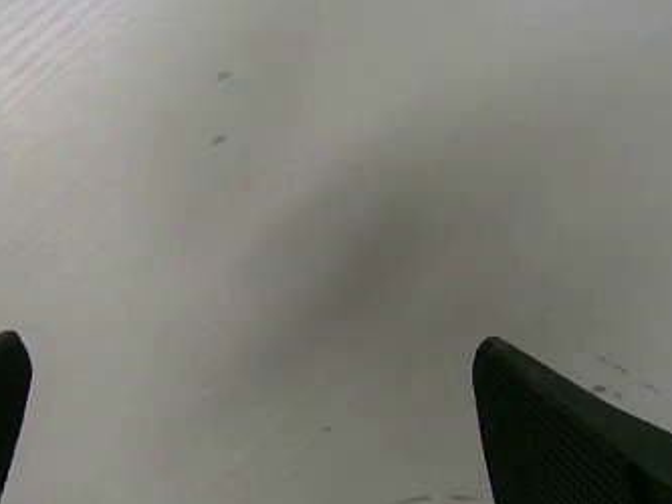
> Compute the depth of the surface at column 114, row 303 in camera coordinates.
It's roughly 29 cm from the lens.
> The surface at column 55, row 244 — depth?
Depth: 28 cm.
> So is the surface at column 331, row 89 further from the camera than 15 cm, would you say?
Yep.
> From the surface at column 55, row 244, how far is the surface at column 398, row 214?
Roughly 13 cm.
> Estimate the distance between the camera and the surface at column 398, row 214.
The camera is 29 cm from the surface at column 398, row 214.
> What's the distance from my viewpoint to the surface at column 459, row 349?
Looks like 31 cm.
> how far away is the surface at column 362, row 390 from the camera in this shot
31 cm, roughly.
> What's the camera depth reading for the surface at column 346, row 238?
It's roughly 29 cm from the lens.
